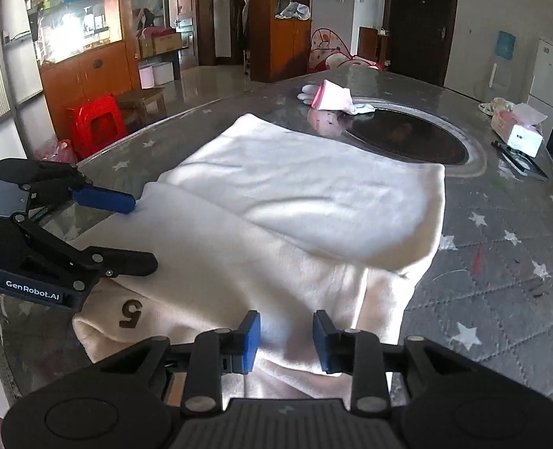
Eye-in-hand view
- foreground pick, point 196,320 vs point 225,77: Point 196,320
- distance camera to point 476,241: 9.4 inches
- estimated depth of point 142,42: 119.8 inches
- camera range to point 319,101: 18.7 inches
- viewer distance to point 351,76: 29.9 inches
